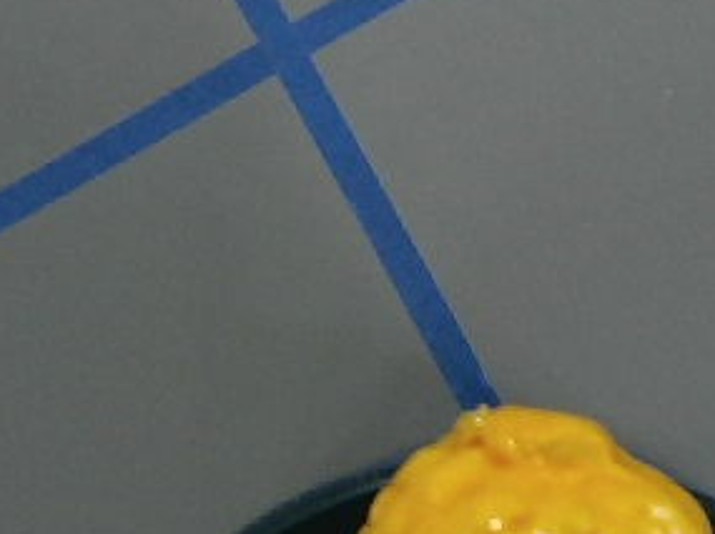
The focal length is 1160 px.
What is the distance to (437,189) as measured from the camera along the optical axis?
30.4cm

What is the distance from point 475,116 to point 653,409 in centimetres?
8.9

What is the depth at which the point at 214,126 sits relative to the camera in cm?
31.3

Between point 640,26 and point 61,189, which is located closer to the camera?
point 640,26

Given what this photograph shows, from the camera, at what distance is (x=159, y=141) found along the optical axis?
31.6 cm

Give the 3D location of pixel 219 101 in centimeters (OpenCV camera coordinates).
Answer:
(-3.7, -4.5, 31.3)

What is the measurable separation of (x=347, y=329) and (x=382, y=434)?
0.095 ft

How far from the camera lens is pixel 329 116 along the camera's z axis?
1.013ft

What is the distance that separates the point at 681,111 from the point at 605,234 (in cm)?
3.7

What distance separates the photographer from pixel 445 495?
21.9cm

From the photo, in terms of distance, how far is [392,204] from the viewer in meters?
0.306

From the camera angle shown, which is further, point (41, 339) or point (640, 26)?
point (41, 339)

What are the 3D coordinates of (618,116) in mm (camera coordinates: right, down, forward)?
(68, -39, 297)

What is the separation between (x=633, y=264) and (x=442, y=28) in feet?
0.262

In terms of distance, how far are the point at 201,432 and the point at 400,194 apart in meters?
0.082

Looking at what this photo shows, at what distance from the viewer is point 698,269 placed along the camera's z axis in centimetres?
29.4

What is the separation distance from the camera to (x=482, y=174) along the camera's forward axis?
302 mm

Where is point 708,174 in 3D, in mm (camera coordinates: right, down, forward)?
(91, -24, 294)

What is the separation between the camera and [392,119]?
1.005 feet

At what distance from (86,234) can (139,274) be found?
1.8cm
